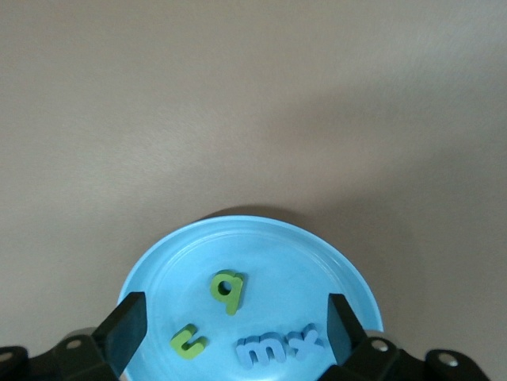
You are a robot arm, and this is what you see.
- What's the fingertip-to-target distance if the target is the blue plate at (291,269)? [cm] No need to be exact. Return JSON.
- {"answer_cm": 8}
